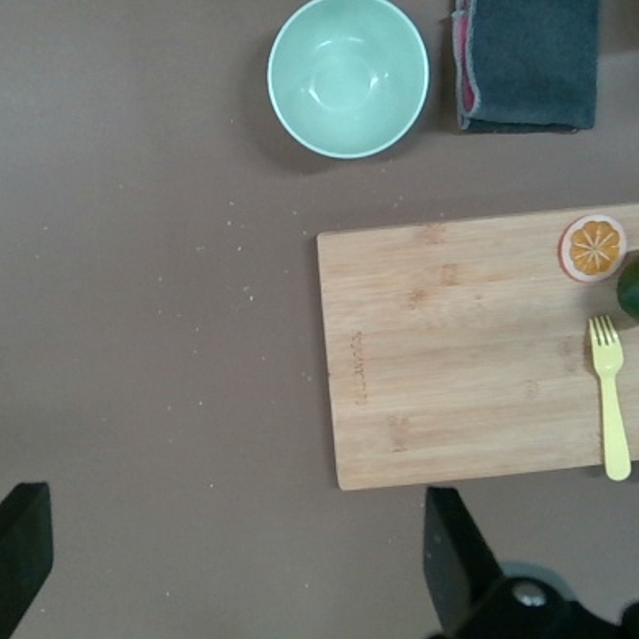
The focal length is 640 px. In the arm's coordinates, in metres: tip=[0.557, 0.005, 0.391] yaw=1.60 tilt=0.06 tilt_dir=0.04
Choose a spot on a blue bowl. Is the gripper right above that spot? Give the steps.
Blue bowl: at (349, 56)
Going straight down, the gripper lands at: (268, 263)
Error right in the picture ~ 0.068 m
Error up in the picture ~ 0.168 m
Picture right, in the arm's axes = (cos(yaw), sin(yaw)) = (cos(1.60), sin(1.60)) = (-0.029, 1.000)
Picture up, in the arm's axes = (-sin(yaw), cos(yaw)) = (-1.000, -0.029)
Move = error right * picture right + error up * picture up = 0.068 * (-0.029, 1.000) + 0.168 * (-1.000, -0.029) = (-0.170, 0.063) m
Goal = tip + move = (0.557, 0.005) + (-0.170, 0.063) = (0.387, 0.068) m
Length of the move = sqrt((-0.170)**2 + 0.063**2) = 0.181 m
Lined up (within 0.02 m)? 0.181 >= 0.02, so no
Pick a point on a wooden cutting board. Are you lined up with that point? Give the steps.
Wooden cutting board: at (462, 376)
Going straight down, the gripper lands at: (268, 263)
Error right in the picture ~ 0.170 m
Error up in the picture ~ -0.101 m
Picture right, in the arm's axes = (cos(yaw), sin(yaw)) = (cos(1.60), sin(1.60)) = (-0.029, 1.000)
Picture up, in the arm's axes = (-sin(yaw), cos(yaw)) = (-1.000, -0.029)
Move = error right * picture right + error up * picture up = 0.170 * (-0.029, 1.000) + (-0.101) * (-1.000, -0.029) = (0.096, 0.173) m
Goal = tip + move = (0.557, 0.005) + (0.096, 0.173) = (0.653, 0.178) m
Length of the move = sqrt(0.096**2 + 0.173**2) = 0.198 m
Lined up (within 0.02 m)? 0.198 >= 0.02, so no
